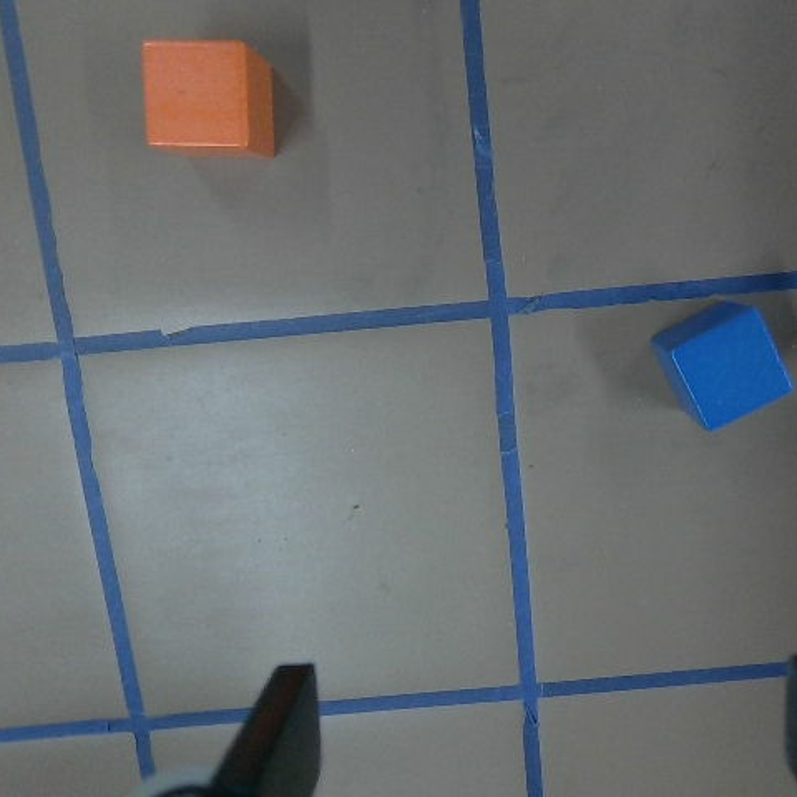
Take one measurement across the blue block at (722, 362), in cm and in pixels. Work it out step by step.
True size: about 5.9 cm
Edges: (698, 314), (747, 412)
Apparent size = sqrt((747 - 698)^2 + (412 - 314)^2) = 110 px
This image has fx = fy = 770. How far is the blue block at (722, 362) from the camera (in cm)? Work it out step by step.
Distance from the camera = focal length * true size / apparent size = 770 * 5.9 / 110 = 41.3 cm
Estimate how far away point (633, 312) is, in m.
0.436
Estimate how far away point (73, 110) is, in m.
0.412
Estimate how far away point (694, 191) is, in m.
0.423
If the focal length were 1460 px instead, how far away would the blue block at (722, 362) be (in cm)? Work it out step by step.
Distance from the camera = focal length * true size / apparent size = 1460 * 5.9 / 110 = 78.3 cm
